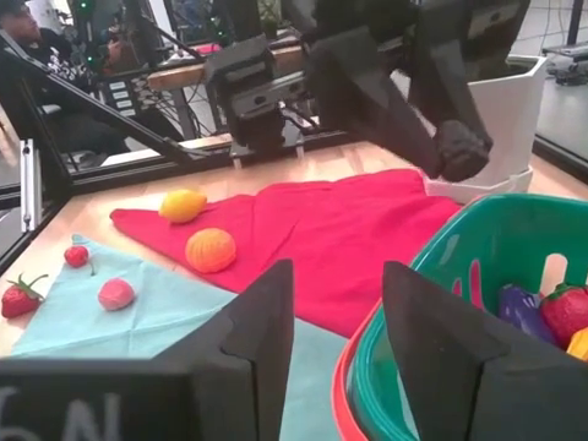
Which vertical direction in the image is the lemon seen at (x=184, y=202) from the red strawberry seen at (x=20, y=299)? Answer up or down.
Up
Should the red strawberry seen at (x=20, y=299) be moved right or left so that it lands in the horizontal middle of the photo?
Right
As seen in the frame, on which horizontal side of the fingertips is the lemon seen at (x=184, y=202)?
Left
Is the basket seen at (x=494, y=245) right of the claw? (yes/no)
Yes
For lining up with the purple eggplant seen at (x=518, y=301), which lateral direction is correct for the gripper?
Right
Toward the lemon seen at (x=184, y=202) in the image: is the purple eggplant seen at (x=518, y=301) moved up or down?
Up
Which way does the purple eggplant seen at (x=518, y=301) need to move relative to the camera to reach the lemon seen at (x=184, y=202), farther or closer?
Farther
